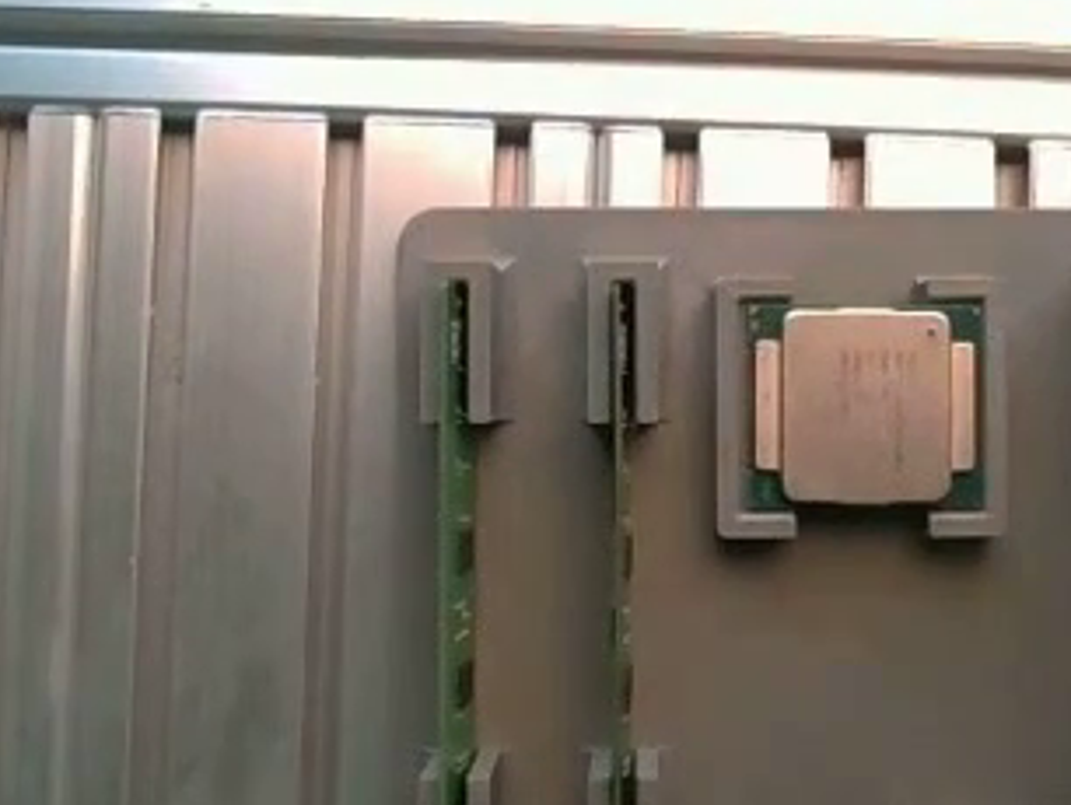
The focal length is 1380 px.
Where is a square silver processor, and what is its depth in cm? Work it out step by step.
Location: (862, 372)
Opposite edges: (868, 309), (868, 505)
Size in pixels = 505 − 309 = 196 px
Physical size ≈ 4.3 cm
Depth = focal length × physical size / size in pixels = 1380 × 4.3 / 196 = 30.3 cm
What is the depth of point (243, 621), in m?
0.322
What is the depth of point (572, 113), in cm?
33.1
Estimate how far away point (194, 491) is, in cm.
32.4
